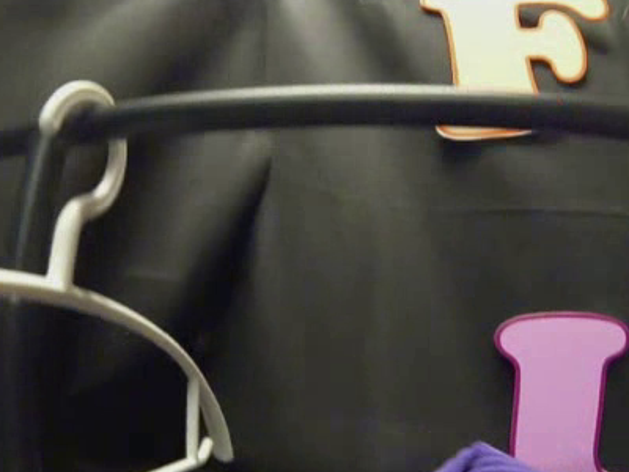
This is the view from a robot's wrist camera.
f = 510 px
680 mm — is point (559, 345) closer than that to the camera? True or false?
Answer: True
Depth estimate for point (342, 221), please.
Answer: Around 559 mm
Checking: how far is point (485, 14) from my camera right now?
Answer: Around 628 mm
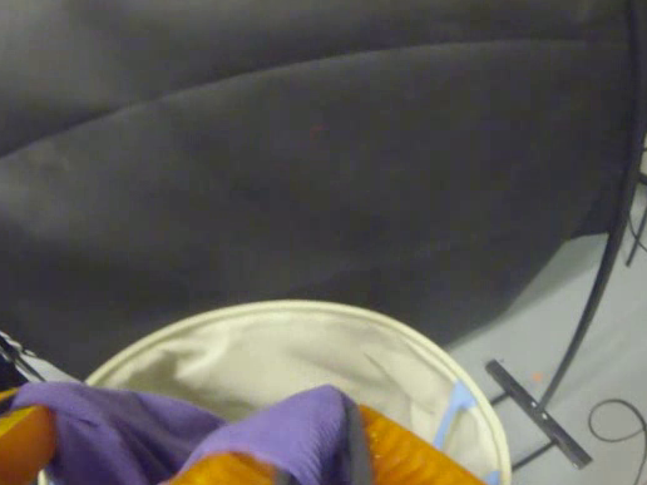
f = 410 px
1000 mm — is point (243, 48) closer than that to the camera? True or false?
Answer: True
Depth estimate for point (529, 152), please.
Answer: Around 579 mm
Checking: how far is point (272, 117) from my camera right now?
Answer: Around 473 mm
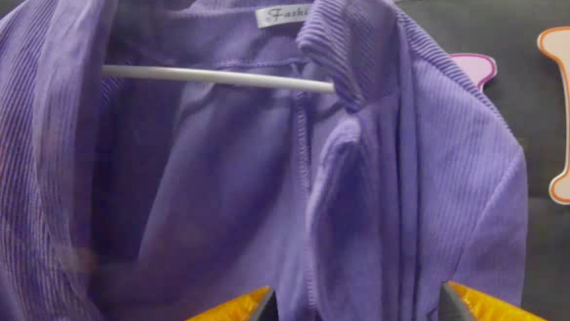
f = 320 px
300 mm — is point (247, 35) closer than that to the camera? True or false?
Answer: True
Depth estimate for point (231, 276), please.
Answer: Around 186 mm
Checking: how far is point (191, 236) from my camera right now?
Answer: Around 174 mm
